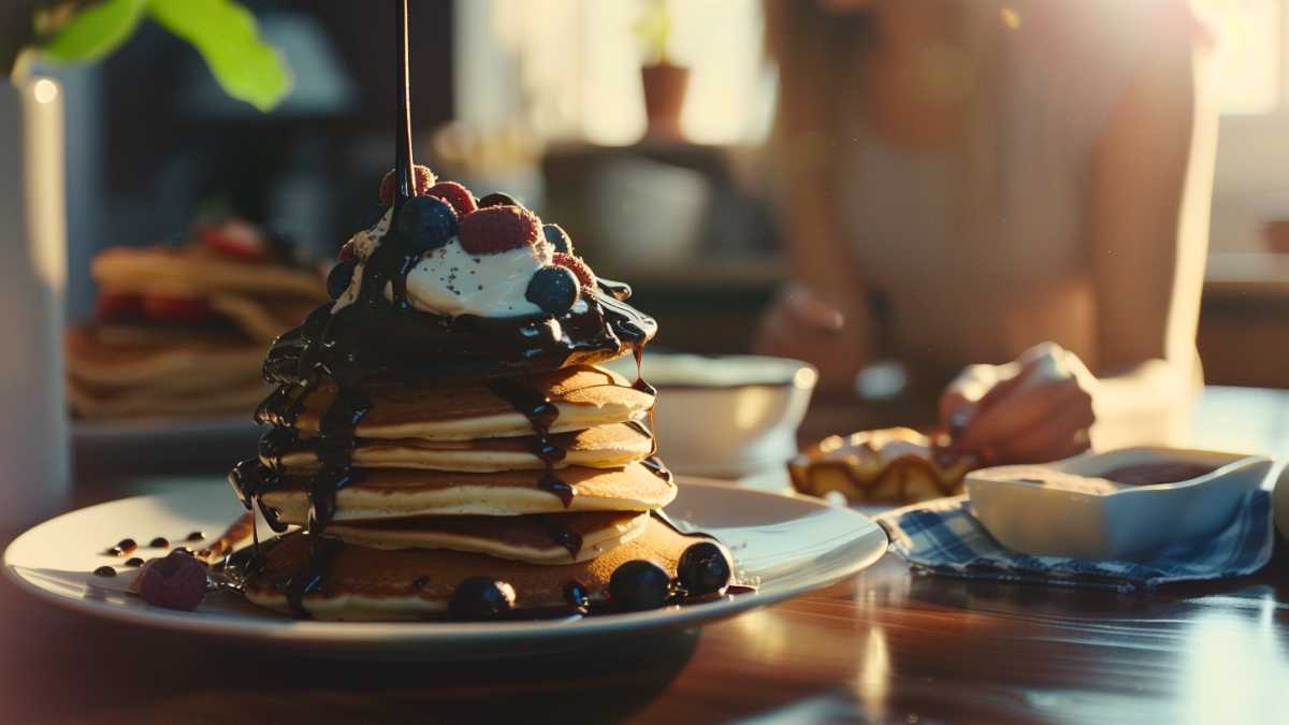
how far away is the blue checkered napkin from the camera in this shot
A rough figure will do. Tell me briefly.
Measured from the camera, the blue checkered napkin is 663 mm away.

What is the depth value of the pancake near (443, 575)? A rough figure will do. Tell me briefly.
The range from the camera to the pancake near (443, 575) is 553 mm.

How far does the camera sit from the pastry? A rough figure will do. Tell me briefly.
The pastry lies at roughly 799 mm from the camera.

